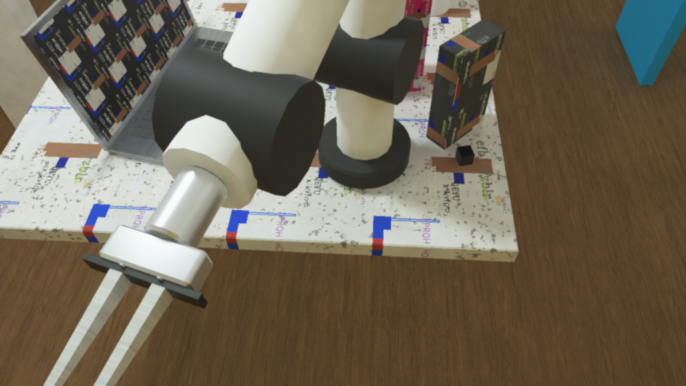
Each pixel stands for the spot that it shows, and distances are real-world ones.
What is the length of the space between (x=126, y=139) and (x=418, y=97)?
0.484m

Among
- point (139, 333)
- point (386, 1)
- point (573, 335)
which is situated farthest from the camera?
point (573, 335)

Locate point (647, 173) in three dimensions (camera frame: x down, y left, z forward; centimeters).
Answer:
(-6.6, -103.3, 188.9)

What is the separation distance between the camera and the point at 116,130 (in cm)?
88.3

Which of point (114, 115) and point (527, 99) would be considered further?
point (527, 99)

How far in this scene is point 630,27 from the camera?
2271 mm

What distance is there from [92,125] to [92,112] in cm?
1.8

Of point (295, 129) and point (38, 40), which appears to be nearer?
point (295, 129)

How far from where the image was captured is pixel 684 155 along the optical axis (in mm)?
1940

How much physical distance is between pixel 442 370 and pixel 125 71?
42.07 inches

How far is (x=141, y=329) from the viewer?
398 millimetres

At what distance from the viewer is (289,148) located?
0.481 m

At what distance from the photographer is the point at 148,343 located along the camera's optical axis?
1.523 metres

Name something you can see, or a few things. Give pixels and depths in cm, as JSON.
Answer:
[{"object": "block", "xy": [465, 155], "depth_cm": 83.8}, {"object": "box", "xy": [463, 82], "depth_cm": 78.1}]

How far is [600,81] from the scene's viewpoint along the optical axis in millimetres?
2191

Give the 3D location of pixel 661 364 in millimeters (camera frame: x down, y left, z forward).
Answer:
(452, -843, 1471)

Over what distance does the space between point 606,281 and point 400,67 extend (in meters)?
1.260

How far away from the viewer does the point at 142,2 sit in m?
0.921
